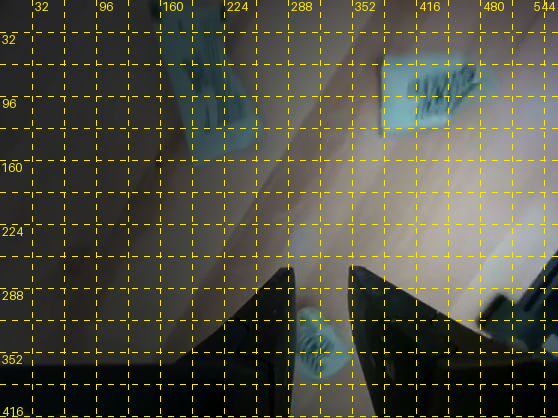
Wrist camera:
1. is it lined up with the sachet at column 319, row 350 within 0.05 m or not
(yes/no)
no
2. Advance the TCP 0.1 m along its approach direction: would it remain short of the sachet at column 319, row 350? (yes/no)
no
